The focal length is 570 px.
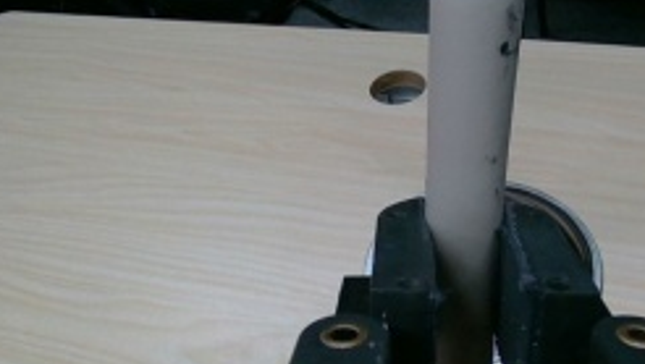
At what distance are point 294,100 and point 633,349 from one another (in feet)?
1.525

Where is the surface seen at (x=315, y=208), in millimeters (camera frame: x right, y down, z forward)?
(-3, 19, 418)

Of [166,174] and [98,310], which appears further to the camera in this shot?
[166,174]

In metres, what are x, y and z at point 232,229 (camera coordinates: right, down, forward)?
(-0.063, 0.034, 0.423)

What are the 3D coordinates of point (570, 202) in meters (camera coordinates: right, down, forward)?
(0.167, 0.014, 0.365)

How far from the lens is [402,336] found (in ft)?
0.243

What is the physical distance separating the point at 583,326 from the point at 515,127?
0.380 m

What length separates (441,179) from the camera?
0.288ft

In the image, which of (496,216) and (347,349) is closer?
(347,349)

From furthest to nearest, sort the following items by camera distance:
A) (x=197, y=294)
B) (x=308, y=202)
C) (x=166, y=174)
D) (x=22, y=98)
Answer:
(x=22, y=98) → (x=166, y=174) → (x=308, y=202) → (x=197, y=294)

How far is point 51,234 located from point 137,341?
13.9cm

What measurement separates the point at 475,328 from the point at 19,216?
471 millimetres

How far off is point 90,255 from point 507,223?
0.400 metres

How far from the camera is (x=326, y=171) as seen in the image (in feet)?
1.449

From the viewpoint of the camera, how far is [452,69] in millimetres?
80

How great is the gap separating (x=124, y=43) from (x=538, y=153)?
459 mm

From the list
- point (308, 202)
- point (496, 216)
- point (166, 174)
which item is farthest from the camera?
point (166, 174)

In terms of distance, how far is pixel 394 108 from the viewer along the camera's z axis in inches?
18.77

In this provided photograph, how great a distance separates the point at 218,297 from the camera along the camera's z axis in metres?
0.382

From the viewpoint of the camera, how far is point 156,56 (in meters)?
0.621

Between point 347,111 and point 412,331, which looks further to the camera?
point 347,111

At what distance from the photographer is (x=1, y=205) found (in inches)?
19.73

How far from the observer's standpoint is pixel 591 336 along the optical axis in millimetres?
68
